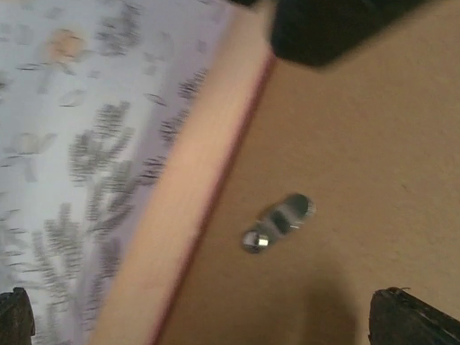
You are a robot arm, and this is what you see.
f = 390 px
To aim directly at the small metal clip, the end effector must shift, in its own camera frame, up.
To bring the tool in line with the small metal clip, nudge it right.
